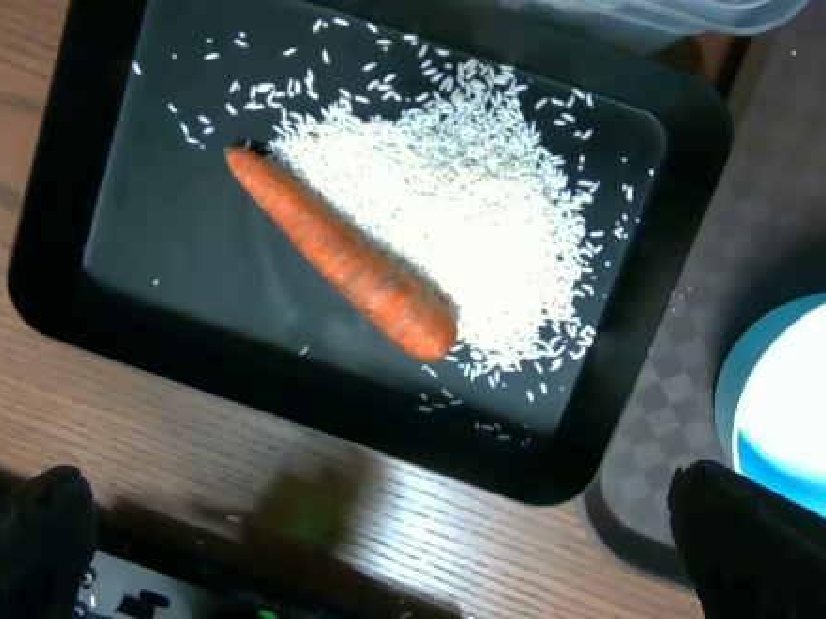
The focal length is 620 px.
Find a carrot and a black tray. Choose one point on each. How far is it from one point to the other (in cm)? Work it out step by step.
Carrot: at (383, 289), depth ≈ 26.6 cm
Black tray: at (191, 327), depth ≈ 30.4 cm
Gap in the image plane ≈ 9.7 cm
Depth gap = 30.4 − 26.6 = 3.8 cm
Straight-line distance = √(gap in the image plane² + depth gap²) = √(9.7² + 3.8²) = 10.4 cm
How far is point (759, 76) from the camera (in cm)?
26.2
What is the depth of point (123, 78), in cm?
28.8
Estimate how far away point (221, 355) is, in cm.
30.2
